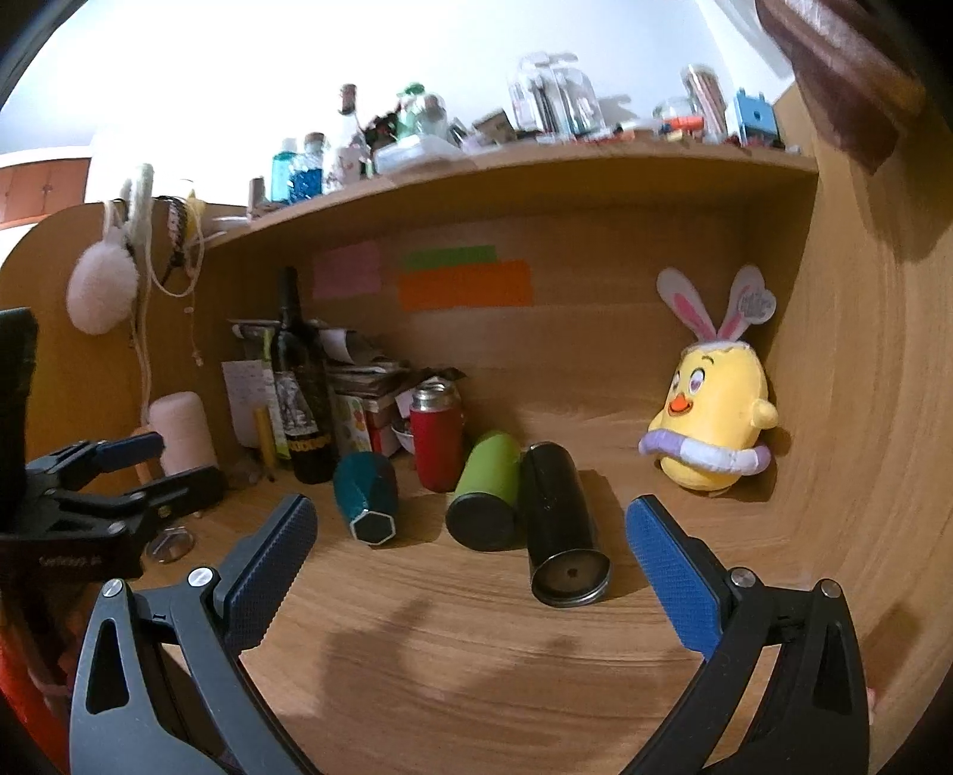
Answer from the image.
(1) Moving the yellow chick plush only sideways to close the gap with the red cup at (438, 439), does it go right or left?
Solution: left
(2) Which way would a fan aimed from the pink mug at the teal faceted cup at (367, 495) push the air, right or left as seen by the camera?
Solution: right
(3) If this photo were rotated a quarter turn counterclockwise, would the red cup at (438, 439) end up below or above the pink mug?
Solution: above
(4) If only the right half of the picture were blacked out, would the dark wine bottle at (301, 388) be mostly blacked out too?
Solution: no
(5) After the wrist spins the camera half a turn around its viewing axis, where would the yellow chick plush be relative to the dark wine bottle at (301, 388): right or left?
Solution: left
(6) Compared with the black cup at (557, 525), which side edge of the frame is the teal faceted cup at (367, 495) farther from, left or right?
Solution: right
